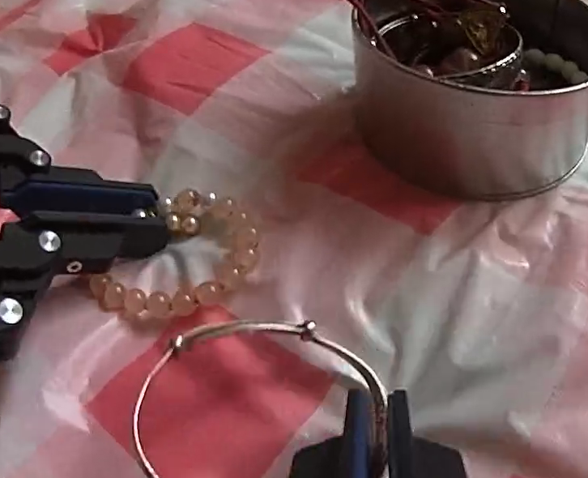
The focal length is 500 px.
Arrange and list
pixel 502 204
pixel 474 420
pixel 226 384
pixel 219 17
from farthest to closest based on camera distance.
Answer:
1. pixel 219 17
2. pixel 502 204
3. pixel 226 384
4. pixel 474 420

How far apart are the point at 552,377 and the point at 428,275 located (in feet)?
0.155

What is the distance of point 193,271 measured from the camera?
6.36 inches

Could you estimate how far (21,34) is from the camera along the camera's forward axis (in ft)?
0.943

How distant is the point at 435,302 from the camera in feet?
0.447

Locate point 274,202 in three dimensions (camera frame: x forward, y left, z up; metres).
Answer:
(0.173, 0.007, 0.013)

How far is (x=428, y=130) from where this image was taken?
0.501 ft

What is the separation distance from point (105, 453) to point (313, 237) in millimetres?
93

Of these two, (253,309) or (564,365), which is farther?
(253,309)

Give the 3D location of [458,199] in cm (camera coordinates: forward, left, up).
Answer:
(16.3, -5.5, 1.4)

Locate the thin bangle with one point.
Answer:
(181, 383)

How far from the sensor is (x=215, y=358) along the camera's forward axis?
14.2 cm

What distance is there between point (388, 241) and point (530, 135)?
0.186 feet

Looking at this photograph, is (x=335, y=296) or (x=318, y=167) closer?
(x=335, y=296)

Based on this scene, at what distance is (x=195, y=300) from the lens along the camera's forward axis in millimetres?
154

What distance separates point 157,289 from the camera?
15.9 centimetres

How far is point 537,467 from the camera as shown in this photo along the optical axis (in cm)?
10.2

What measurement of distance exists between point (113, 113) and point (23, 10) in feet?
0.639
